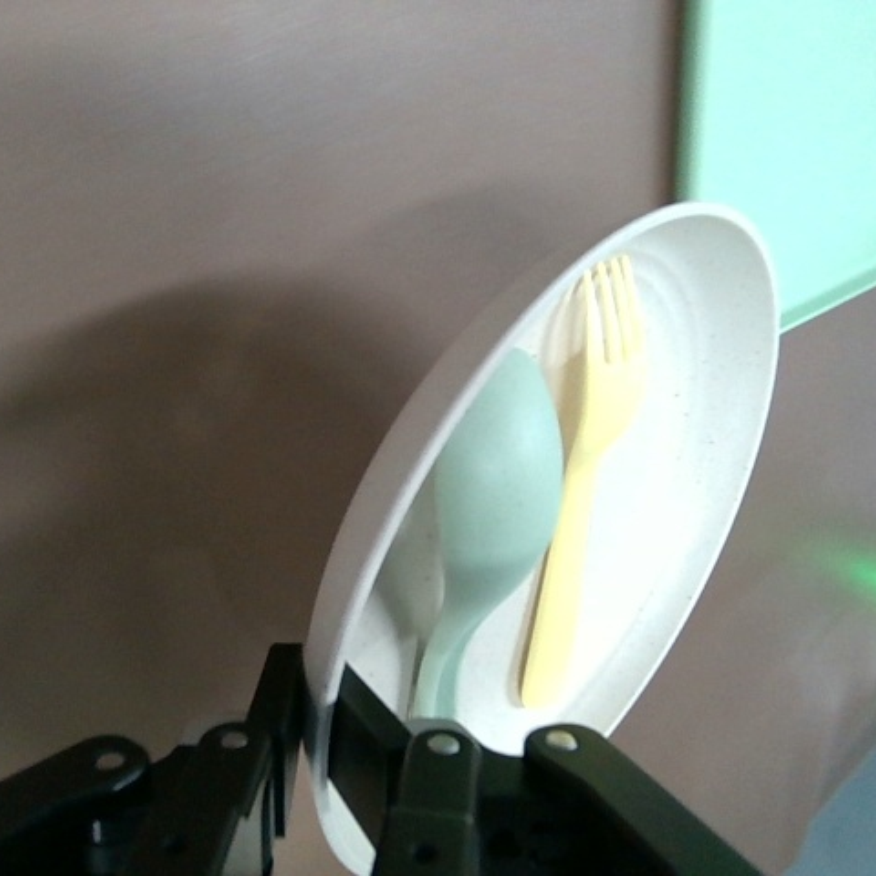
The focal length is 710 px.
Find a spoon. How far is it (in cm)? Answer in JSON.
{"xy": [497, 466], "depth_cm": 16.5}
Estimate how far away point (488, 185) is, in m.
0.274
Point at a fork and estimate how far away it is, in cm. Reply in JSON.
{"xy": [615, 333], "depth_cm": 18.9}
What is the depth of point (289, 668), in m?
0.148
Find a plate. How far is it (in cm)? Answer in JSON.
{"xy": [676, 473], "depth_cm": 23.8}
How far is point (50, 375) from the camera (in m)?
0.204
